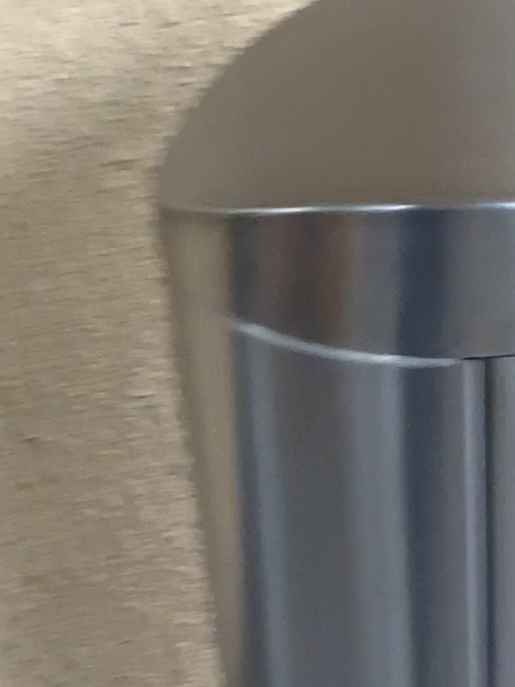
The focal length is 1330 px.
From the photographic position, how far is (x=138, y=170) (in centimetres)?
132

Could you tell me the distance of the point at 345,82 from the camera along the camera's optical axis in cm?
88

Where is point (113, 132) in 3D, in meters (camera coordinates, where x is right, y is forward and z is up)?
(-0.14, 1.30, 0.21)

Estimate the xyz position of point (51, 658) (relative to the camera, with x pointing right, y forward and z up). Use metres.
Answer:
(-0.25, 1.64, -0.38)

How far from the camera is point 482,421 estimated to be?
81 centimetres

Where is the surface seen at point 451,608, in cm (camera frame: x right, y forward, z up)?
(12, 89, -17)

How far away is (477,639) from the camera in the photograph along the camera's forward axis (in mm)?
917

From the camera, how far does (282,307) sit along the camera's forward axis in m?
0.80

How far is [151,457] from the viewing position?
60.1 inches

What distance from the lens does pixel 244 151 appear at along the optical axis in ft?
2.74

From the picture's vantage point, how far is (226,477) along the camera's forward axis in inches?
50.7

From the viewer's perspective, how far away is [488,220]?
2.43 ft
